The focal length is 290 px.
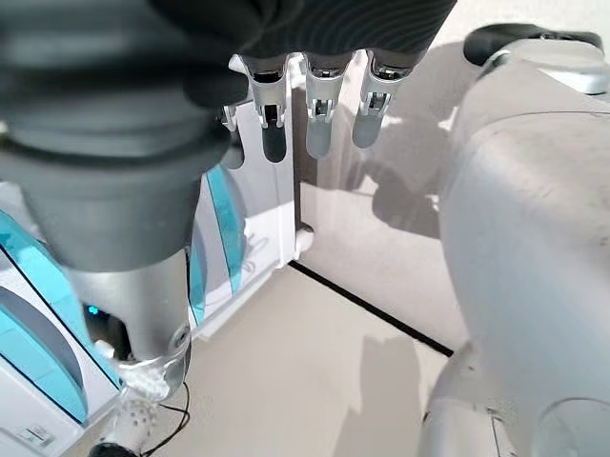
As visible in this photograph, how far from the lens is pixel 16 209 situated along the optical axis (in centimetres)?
37.7

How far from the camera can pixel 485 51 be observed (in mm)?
566

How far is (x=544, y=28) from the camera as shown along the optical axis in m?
0.509

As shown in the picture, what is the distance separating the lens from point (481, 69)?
58.9cm

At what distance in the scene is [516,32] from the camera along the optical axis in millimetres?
534

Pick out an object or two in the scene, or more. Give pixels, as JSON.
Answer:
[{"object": "cabinet", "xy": [224, 228]}]

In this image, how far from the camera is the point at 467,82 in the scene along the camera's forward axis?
0.624 metres
